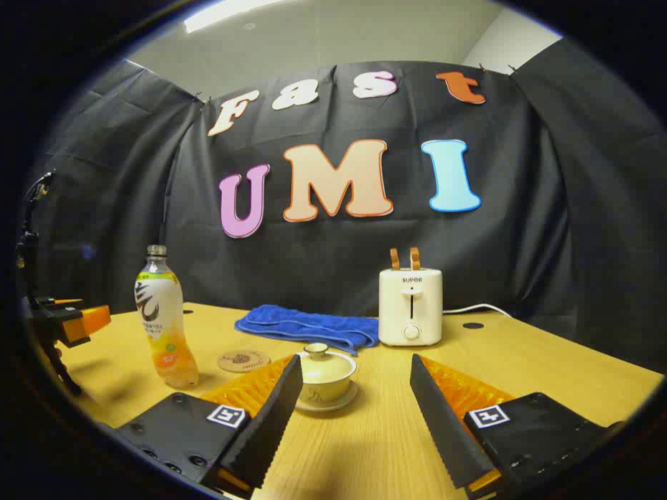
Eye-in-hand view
The estimated distance from the point at (464,232) to the toaster at (409,306) is 16.3 in.
Of the blue towel at (306,326) and the point at (418,309), the one nearer the lens is the point at (418,309).
The direct distance between the point at (217,116) and the blue towel at (306,326) works out to 54.3 in.
In the real scene, the round coaster at (243,360) and the point at (472,99) are separated by 52.2 in, point to point.
The segment joining the point at (371,193) and the point at (307,87) has a length of 31.4 in.
From the lens, the point at (464,232) is about 26.2 in away.
Taking the point at (472,99) as the reference, the point at (307,87) is farther away by 8.5 in.
In this photo, of the round coaster at (243,360) and the toaster at (409,306), the one closer to the camera is the round coaster.
